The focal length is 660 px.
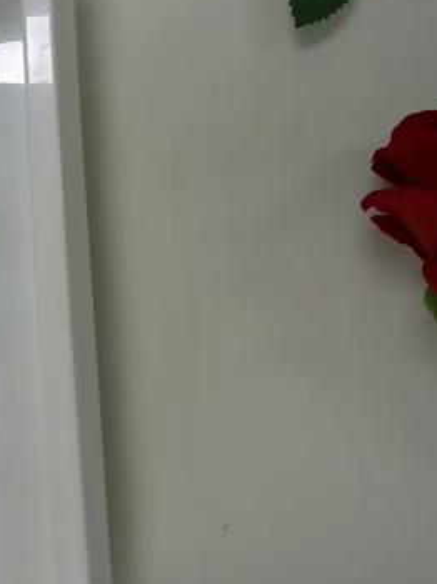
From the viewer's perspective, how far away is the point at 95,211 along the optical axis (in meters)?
0.282

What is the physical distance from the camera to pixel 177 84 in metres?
0.283

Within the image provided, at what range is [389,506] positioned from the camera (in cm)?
27.8

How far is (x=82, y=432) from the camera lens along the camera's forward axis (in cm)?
24.2

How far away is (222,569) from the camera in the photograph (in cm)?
27.8

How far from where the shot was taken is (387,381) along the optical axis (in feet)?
0.914

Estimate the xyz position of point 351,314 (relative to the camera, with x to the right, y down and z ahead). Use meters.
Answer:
(0.056, 0.010, 0.280)

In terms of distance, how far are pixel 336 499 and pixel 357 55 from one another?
189 millimetres

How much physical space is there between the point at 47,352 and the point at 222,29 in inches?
6.18

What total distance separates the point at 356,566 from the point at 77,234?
0.591 ft

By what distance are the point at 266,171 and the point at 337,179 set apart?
3.1 cm

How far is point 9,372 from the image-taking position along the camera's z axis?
272mm

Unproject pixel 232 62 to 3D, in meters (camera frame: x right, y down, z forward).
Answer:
(0.006, -0.099, 0.282)

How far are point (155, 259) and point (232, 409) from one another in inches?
2.84

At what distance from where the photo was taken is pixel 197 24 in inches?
11.15

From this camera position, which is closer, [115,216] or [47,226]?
[47,226]

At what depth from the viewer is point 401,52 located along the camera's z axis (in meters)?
0.282

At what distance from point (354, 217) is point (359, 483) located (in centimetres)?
11.2

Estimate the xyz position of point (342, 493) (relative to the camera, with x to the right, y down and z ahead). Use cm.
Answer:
(5.2, 8.5, 27.8)
